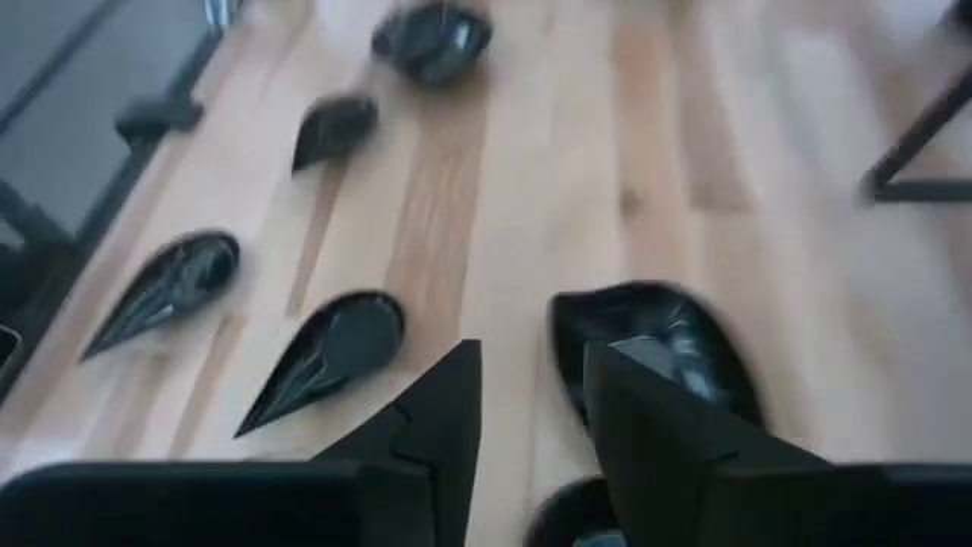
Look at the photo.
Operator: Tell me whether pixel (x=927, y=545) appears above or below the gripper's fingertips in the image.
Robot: Below
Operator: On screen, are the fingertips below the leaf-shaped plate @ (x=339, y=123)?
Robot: Yes
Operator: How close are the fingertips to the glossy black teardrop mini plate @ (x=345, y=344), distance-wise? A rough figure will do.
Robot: About 6 inches
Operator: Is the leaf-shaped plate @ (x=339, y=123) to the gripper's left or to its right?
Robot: Left
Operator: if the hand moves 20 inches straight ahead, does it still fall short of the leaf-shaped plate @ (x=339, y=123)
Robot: No
